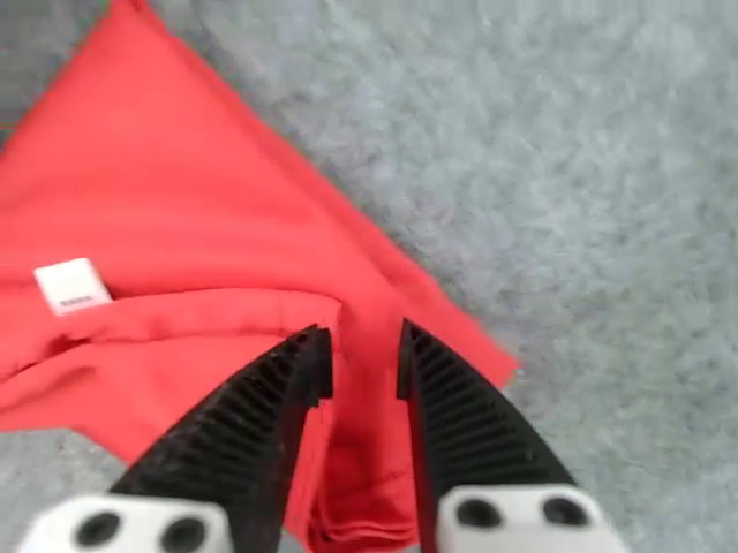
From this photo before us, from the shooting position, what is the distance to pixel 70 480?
0.702 feet

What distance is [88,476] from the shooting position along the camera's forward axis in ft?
0.699

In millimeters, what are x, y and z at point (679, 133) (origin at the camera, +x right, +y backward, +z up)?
(100, -166, 43)

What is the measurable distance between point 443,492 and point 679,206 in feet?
0.465

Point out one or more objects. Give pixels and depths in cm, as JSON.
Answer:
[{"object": "tag", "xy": [73, 285], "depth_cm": 15.7}, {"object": "shirt", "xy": [174, 265], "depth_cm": 15.3}]

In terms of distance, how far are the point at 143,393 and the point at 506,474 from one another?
0.120 metres

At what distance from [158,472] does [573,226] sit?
14.7 centimetres

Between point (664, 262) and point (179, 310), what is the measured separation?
161 millimetres

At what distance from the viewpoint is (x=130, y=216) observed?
14.7 cm

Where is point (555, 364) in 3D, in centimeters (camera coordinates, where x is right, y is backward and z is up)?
(7.2, -19.6, -3.6)

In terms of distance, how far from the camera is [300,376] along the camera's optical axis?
0.113 metres

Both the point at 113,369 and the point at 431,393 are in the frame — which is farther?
the point at 113,369

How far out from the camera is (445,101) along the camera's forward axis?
0.531ft

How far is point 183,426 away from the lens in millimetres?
94

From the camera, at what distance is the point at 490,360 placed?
0.583 feet

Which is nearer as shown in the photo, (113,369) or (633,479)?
(113,369)

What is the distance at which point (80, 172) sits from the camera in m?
0.143

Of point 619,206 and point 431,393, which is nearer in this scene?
point 431,393
